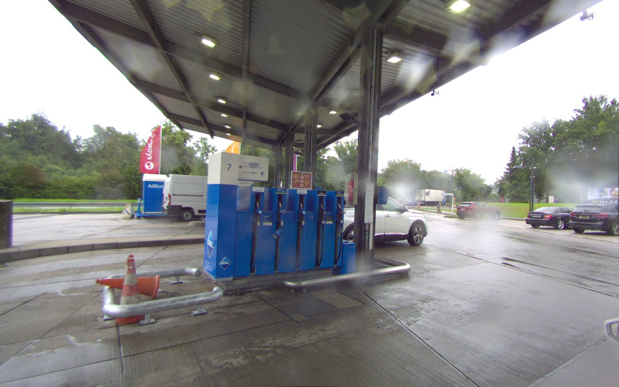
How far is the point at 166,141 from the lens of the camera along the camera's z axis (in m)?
39.9

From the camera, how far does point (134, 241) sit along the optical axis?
853cm

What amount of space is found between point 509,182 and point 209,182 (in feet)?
168

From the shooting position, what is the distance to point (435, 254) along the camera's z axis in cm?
814

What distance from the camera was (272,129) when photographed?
20.0 m

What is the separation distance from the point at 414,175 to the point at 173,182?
6736cm

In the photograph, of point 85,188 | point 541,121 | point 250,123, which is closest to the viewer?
point 250,123

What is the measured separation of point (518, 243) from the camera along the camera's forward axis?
426 inches

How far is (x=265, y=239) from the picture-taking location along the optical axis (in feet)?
16.4

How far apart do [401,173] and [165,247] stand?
71.1 meters

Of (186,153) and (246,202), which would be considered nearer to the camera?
(246,202)

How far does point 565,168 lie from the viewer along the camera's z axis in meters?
47.7

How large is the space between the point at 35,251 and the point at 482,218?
94.7 feet

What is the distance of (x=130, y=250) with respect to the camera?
25.5 feet

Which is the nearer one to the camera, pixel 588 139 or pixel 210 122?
pixel 210 122

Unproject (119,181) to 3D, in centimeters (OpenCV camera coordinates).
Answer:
(-2292, -166, 3789)

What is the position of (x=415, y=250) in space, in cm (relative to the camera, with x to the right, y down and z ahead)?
(285, 144, 870)

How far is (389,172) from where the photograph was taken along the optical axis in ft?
242

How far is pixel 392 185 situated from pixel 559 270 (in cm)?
6932

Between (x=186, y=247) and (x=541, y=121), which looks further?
(x=541, y=121)

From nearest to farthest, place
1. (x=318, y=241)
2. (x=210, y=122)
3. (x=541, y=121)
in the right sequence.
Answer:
(x=318, y=241) < (x=210, y=122) < (x=541, y=121)

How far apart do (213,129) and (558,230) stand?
22.7m

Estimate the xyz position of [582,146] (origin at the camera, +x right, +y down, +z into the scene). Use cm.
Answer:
(3708, -645, 4355)
